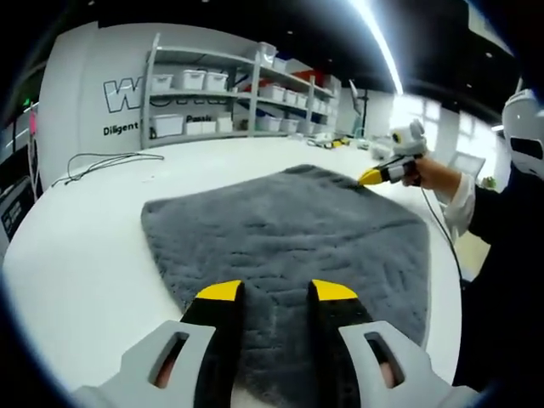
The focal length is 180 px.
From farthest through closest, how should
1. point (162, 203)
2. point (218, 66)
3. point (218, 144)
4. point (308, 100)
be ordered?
point (308, 100) > point (218, 66) > point (218, 144) > point (162, 203)

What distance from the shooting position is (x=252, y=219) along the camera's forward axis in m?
0.214

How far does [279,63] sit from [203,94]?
156.4cm

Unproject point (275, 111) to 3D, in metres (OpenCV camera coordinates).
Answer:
(0.006, -1.995, 3.550)

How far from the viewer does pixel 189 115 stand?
2271 mm

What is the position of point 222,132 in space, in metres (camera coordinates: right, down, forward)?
(-0.784, -1.057, 2.430)

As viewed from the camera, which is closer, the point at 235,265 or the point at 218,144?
the point at 235,265

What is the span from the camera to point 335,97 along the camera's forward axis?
4.199m

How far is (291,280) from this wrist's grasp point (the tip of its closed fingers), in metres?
0.023

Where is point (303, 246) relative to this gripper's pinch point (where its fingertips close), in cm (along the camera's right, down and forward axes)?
(3.1, -0.8, 5.4)

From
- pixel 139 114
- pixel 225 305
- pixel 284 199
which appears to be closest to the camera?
pixel 225 305

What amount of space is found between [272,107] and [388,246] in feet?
12.697

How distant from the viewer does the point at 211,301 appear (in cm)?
8.2

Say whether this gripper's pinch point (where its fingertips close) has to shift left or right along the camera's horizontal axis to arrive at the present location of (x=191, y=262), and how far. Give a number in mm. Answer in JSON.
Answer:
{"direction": "left", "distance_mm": 73}

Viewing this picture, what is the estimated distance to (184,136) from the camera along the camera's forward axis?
6.434ft

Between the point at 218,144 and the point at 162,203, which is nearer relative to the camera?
the point at 162,203

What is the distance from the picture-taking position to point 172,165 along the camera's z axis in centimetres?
46.4

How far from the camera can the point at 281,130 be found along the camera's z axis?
10.999 feet

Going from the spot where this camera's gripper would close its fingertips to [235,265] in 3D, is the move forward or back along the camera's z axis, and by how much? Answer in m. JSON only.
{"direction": "forward", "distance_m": 0.023}

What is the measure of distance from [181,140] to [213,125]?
53.6 cm

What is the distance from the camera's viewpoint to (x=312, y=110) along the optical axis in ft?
11.210

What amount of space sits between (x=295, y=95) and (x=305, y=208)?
3.436m

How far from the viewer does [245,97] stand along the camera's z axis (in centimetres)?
220.0

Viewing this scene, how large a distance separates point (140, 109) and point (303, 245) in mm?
2704

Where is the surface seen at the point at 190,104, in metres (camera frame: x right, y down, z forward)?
(-1.280, -1.508, 2.206)

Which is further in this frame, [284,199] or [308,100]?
[308,100]

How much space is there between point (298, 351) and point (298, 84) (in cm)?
397.0
